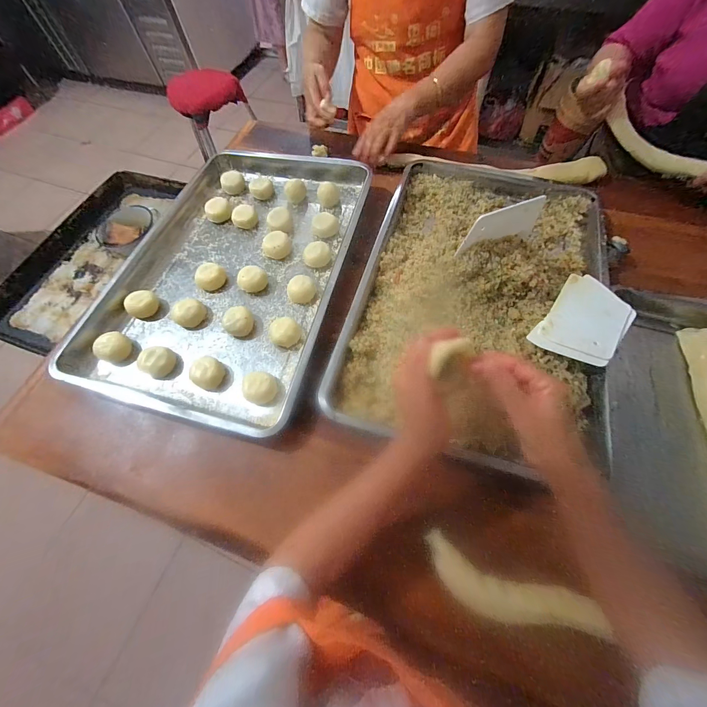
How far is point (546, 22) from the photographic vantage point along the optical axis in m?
1.466

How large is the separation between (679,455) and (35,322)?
1.398m

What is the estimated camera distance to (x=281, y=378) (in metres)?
0.493

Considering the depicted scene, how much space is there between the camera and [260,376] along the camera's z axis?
461 mm

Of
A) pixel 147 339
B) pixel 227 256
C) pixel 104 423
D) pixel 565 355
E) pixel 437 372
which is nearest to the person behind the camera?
pixel 437 372

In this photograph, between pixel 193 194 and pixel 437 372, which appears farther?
pixel 193 194

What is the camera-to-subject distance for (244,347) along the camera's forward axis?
0.524m

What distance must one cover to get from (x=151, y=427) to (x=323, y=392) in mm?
286

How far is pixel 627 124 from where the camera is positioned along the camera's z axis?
2.490ft

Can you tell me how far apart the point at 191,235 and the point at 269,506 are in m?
0.572

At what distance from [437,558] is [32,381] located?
717 mm

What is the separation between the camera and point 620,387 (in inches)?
20.05

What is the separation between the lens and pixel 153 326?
551mm

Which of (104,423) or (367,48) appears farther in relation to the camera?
(367,48)

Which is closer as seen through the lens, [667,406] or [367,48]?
[667,406]

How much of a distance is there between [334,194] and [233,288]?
11.94 inches

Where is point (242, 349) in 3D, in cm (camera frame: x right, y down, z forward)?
(-19.3, -0.8, 52.4)

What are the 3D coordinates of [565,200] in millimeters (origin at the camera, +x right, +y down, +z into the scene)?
(445, -320, 629)

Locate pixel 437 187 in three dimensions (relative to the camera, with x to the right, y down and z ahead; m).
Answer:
(0.183, -0.359, 0.651)

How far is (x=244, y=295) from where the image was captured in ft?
1.886

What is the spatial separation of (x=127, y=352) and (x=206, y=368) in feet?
0.538

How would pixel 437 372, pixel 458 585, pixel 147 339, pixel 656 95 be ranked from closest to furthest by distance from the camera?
pixel 437 372
pixel 458 585
pixel 147 339
pixel 656 95

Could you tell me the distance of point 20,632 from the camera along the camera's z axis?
0.931 metres
